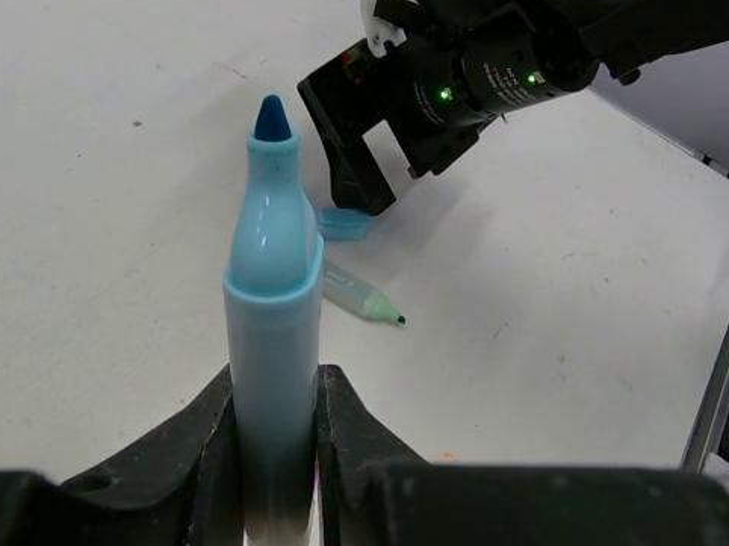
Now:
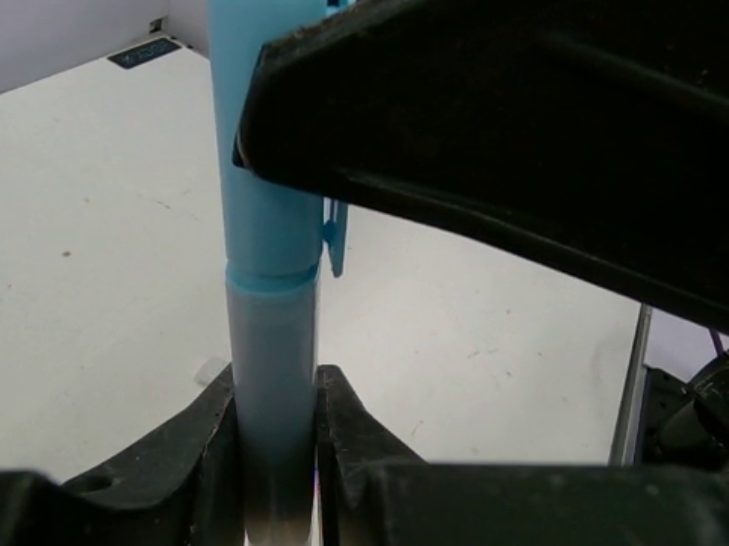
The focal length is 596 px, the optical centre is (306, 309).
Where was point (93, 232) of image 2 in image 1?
[165, 101]
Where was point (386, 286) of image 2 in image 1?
[478, 175]
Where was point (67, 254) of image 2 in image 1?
[138, 124]
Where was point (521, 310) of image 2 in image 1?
[626, 211]
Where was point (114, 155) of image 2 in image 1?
[187, 16]
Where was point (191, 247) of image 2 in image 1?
hidden
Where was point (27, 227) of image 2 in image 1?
[97, 94]
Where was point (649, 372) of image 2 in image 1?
out of view
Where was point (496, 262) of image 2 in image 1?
[604, 155]
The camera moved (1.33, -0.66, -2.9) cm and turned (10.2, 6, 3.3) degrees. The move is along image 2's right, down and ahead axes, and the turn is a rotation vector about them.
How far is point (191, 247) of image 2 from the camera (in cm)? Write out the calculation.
Match in image 1: hidden, so can't triangulate
Depth by eye ≈ 54.7 cm
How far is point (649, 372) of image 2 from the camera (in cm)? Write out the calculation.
Match in image 1: out of view, so can't triangulate
Depth by eye ≈ 58.2 cm
